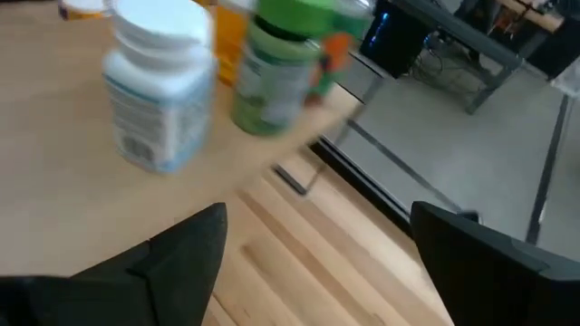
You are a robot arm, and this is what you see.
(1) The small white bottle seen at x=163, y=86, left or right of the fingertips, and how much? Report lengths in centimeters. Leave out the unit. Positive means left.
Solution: 7.1
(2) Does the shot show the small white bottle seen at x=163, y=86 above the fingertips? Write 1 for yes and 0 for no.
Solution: 1
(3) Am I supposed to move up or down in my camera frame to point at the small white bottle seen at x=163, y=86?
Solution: up
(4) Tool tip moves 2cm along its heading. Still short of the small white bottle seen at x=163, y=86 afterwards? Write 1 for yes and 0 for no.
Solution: 1
